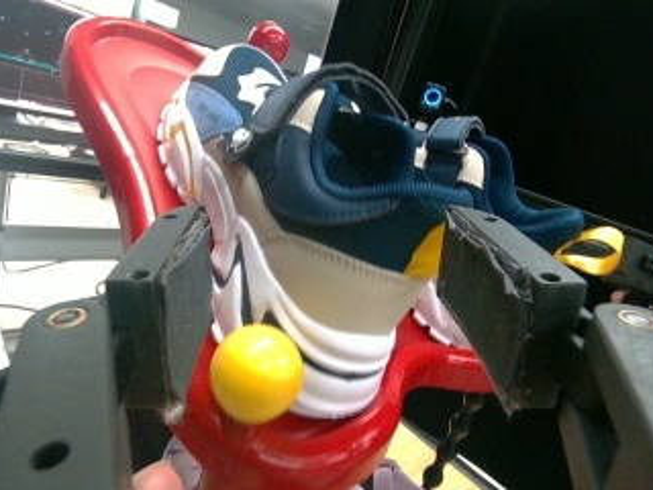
- point column 458, row 56 depth from viewpoint (metres): 1.40
- depth to point column 256, row 460 (metres): 0.15
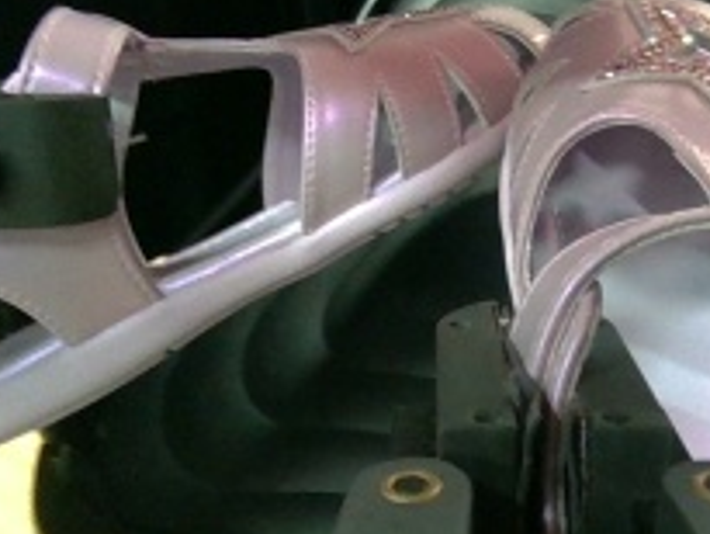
- point column 393, row 188 depth from viewpoint (metres): 0.17
- depth to point column 438, row 507 (metres): 0.07
